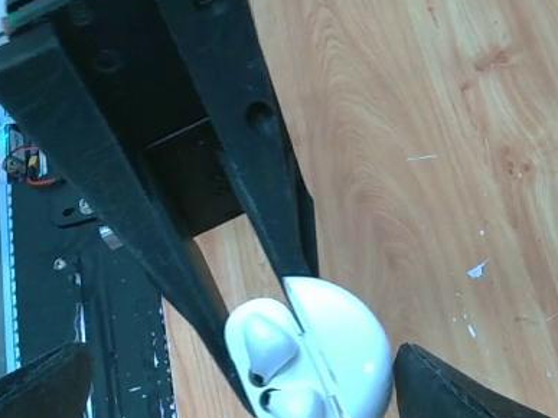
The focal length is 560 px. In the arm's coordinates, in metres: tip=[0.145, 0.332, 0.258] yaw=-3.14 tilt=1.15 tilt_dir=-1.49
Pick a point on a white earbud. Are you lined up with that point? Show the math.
White earbud: pixel (271, 346)
Going straight down, the gripper lands at: (242, 359)
Error right in the picture ≈ 0.008 m
Error up in the picture ≈ 0.003 m
Picture right, in the arm's axes = (cos(yaw), sin(yaw)) = (cos(-3.14), sin(-3.14)) = (-1.000, -0.002)
Picture up, in the arm's axes = (-sin(yaw), cos(yaw)) = (0.002, -1.000)
Move = error right * picture right + error up * picture up = 0.008 * (-1.000, -0.002) + 0.003 * (0.002, -1.000) = (-0.008, -0.003) m
Goal = tip + move = (0.145, 0.332) + (-0.008, -0.003) = (0.137, 0.329) m
Distance to move = sqrt((-0.008)^2 + (-0.003)^2) = 0.009 m
Lined up (within 0.02 m)? 0.009 < 0.02, so yes
